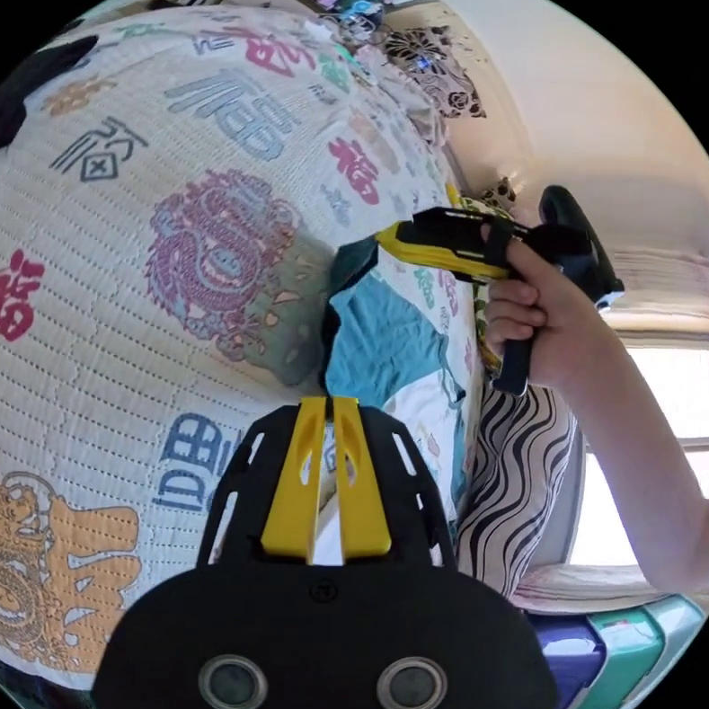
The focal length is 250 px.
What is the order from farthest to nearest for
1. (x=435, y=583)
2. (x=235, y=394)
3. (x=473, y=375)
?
(x=473, y=375) > (x=235, y=394) > (x=435, y=583)

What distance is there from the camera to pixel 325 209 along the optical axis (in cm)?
29.9

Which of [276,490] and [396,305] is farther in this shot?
[396,305]

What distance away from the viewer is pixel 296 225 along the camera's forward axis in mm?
255

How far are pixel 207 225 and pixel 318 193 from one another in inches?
6.74

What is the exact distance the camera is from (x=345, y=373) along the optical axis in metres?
0.294

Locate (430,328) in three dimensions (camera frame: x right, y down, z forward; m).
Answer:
(0.158, -0.056, 0.513)

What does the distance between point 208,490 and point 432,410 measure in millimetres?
435

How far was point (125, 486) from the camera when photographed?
10.7 centimetres

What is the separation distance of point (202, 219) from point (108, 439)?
0.181 m

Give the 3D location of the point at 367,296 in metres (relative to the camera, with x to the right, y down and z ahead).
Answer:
(0.019, -0.079, 0.343)

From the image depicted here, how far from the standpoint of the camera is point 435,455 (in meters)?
0.504

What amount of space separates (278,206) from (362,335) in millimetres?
184

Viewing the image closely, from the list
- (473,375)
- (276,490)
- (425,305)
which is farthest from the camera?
(473,375)

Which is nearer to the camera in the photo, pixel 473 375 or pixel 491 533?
pixel 491 533

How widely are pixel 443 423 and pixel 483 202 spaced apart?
1623 millimetres

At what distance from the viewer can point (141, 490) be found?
11.5 centimetres

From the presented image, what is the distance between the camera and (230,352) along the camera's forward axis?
184 millimetres

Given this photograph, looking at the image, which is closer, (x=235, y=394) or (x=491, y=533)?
(x=235, y=394)

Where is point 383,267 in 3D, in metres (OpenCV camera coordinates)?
(0.046, -0.138, 0.392)

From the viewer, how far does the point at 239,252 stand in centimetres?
19.7

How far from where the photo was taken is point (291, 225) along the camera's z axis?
9.86 inches

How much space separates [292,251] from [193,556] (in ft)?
0.973
